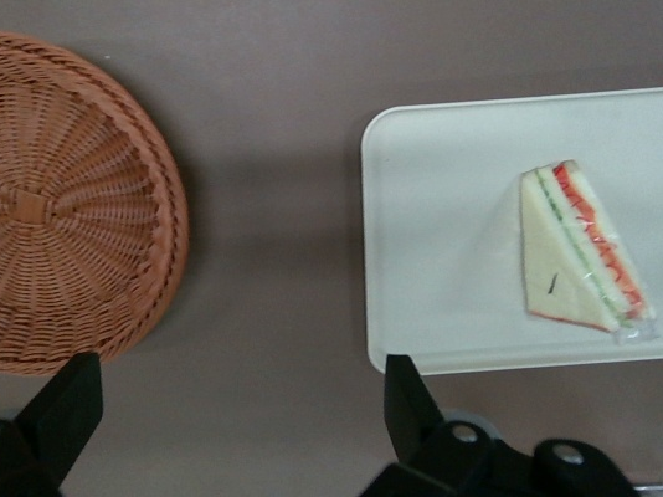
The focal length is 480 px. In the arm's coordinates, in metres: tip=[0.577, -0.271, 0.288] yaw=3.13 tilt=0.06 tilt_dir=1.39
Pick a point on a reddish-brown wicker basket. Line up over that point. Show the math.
Reddish-brown wicker basket: pixel (20, 200)
Going straight down, the gripper lands at: (270, 192)
Gap right in the image ≈ -0.225 m
Gap up in the image ≈ -0.004 m
Image right, in the arm's axes = (cos(yaw), sin(yaw)) = (cos(3.13), sin(3.13)) = (-1.000, 0.012)
Image up, in the arm's axes = (-sin(yaw), cos(yaw)) = (-0.012, -1.000)
Move = gap right * image right + gap up * image up = -0.225 * (-1.000, 0.012) + (-0.004) * (-0.012, -1.000) = (0.225, 0.001) m
Target = tip + move = (0.577, -0.271) + (0.225, 0.001) = (0.802, -0.270) m
Distance to move = sqrt(0.225^2 + 0.001^2) = 0.225 m
Lined up before the move (within 0.02 m)? 0.225 >= 0.02, so no
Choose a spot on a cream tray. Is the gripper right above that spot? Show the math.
Cream tray: pixel (441, 210)
Going straight down, the gripper lands at: (270, 192)
Gap right in the image ≈ 0.157 m
Gap up in the image ≈ -0.019 m
Image right, in the arm's axes = (cos(yaw), sin(yaw)) = (cos(3.13), sin(3.13)) = (-1.000, 0.012)
Image up, in the arm's axes = (-sin(yaw), cos(yaw)) = (-0.012, -1.000)
Move = gap right * image right + gap up * image up = 0.157 * (-1.000, 0.012) + (-0.019) * (-0.012, -1.000) = (-0.157, 0.021) m
Target = tip + move = (0.577, -0.271) + (-0.157, 0.021) = (0.420, -0.250) m
Distance to move = sqrt((-0.157)^2 + 0.021^2) = 0.158 m
Lined up (within 0.02 m)? 0.158 >= 0.02, so no
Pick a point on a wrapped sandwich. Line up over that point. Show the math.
Wrapped sandwich: pixel (580, 244)
Going straight down, the gripper lands at: (270, 192)
Gap right in the image ≈ 0.254 m
Gap up in the image ≈ -0.033 m
Image right, in the arm's axes = (cos(yaw), sin(yaw)) = (cos(3.13), sin(3.13)) = (-1.000, 0.012)
Image up, in the arm's axes = (-sin(yaw), cos(yaw)) = (-0.012, -1.000)
Move = gap right * image right + gap up * image up = 0.254 * (-1.000, 0.012) + (-0.033) * (-0.012, -1.000) = (-0.254, 0.036) m
Target = tip + move = (0.577, -0.271) + (-0.254, 0.036) = (0.323, -0.235) m
Distance to move = sqrt((-0.254)^2 + 0.036^2) = 0.257 m
Lined up before the move (within 0.02 m)? 0.257 >= 0.02, so no
